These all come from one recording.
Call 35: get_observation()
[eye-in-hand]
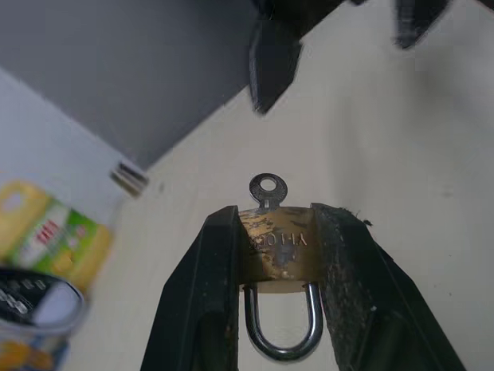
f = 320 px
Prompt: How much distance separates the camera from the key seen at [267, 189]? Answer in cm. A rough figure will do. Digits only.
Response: 12

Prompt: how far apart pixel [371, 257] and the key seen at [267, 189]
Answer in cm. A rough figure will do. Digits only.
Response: 6

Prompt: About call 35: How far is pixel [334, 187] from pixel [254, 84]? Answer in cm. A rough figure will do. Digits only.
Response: 13

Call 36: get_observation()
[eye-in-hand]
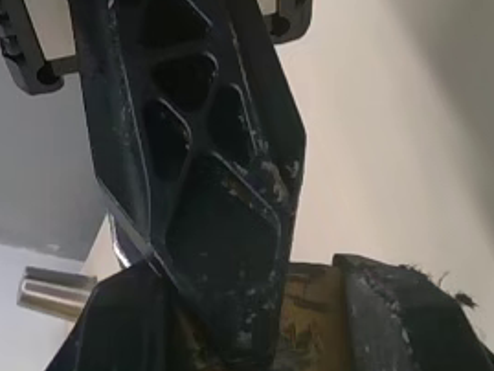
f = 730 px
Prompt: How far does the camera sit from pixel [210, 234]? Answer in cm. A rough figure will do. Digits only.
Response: 9

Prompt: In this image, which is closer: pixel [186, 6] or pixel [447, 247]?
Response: pixel [186, 6]

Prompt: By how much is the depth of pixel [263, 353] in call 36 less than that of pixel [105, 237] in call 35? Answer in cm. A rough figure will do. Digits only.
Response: 56

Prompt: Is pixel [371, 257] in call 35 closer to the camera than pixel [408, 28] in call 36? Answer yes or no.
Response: Yes

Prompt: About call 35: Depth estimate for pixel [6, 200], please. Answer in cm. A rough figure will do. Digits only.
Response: 59

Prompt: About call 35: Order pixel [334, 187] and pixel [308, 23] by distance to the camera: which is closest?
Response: pixel [308, 23]

